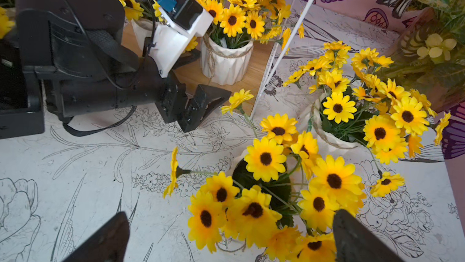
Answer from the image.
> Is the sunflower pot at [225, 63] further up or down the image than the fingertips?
up
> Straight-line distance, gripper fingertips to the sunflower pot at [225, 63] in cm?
approx. 27.0 centimetres
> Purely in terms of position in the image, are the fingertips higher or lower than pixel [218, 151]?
lower
